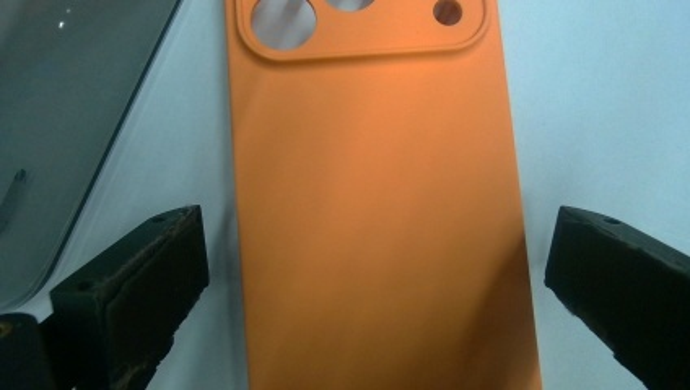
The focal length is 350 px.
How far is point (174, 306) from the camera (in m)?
0.073
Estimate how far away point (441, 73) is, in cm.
9.4
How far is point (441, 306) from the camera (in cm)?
9.1
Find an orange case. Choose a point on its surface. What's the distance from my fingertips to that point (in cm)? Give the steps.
Where the fingertips would meet: pixel (375, 218), depth: about 11.4 cm
Orange case: pixel (386, 278), depth: about 9.1 cm
Forward = object depth - fingertip depth = 9.1 - 11.4 = -2.3 cm
Right of the fingertips: about 0.1 cm
Down from the fingertips: about 1.4 cm
Total distance = sqrt(forward^2 + right^2 + down^2) = sqrt((-2.3)^2 + 0.1^2 + 1.4^2) = 2.7 cm
